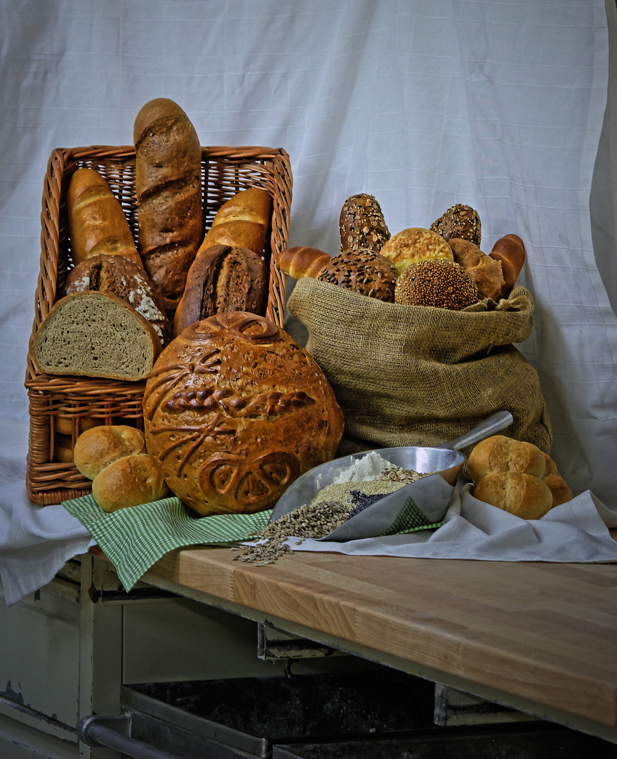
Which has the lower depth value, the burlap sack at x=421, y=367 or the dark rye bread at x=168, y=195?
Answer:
the burlap sack
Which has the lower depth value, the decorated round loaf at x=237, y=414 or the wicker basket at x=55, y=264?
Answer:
the decorated round loaf
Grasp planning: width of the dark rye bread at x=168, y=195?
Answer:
0.09 metres
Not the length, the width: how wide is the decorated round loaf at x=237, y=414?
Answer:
0.22 metres
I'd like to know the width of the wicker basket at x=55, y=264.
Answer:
0.33 metres
